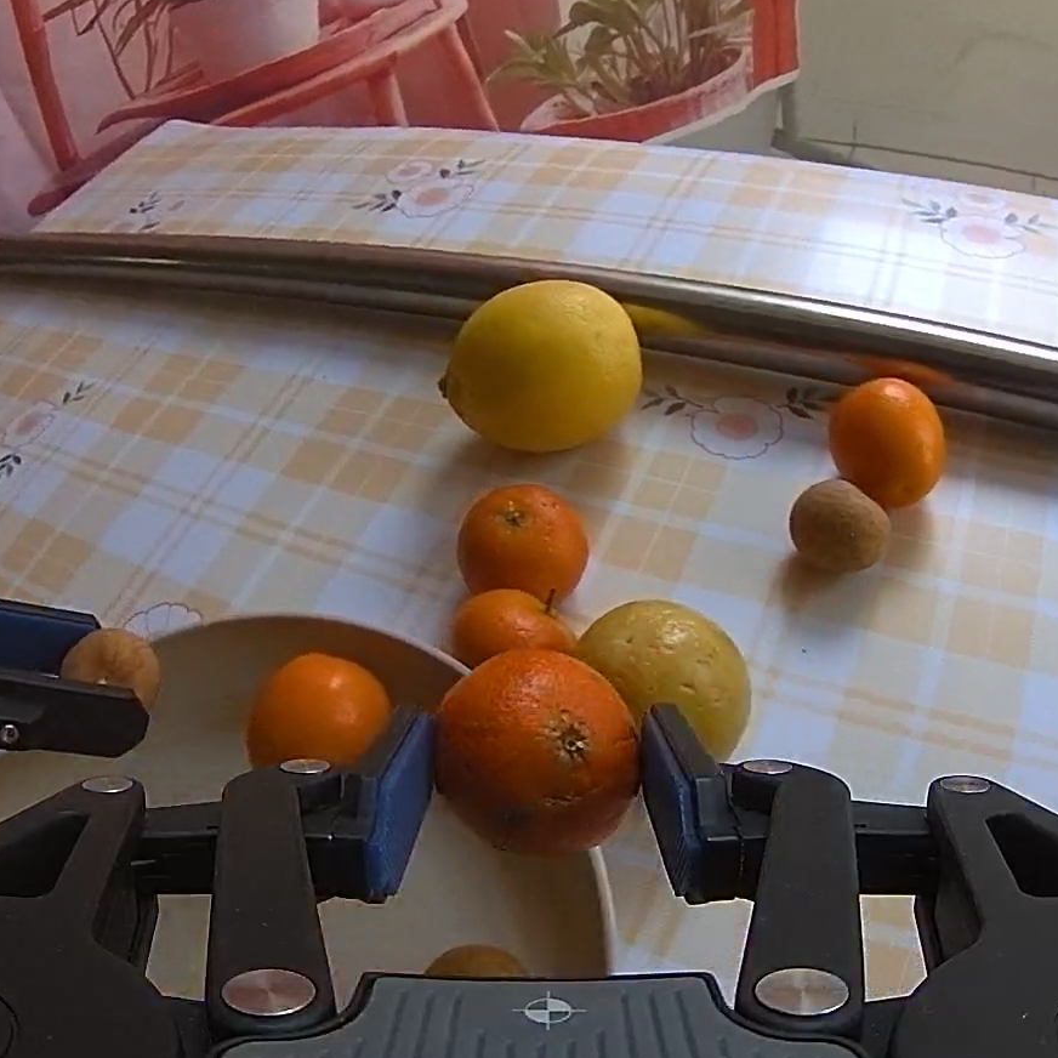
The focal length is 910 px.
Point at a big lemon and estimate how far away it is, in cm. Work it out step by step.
Position in the image: (541, 370)
Endpoints: (448, 366), (641, 366)
Span in pixels = 641 − 448 = 193 px
Actual span ≈ 6.2 cm
Depth = focal length × actual span ÷ span in pixels = 910 × 6.2 ÷ 193 = 29.2 cm
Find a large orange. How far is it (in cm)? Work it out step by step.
Position in the image: (534, 737)
Endpoints: (536, 649), (536, 852)
Span in pixels = 852 − 649 = 203 px
Actual span ≈ 3.2 cm
Depth = focal length × actual span ÷ span in pixels = 910 × 3.2 ÷ 203 = 14.3 cm
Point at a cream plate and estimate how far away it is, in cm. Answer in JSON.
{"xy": [549, 911], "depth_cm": 19.6}
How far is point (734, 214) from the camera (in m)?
0.392
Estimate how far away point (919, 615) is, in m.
0.243
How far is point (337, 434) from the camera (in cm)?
33.8
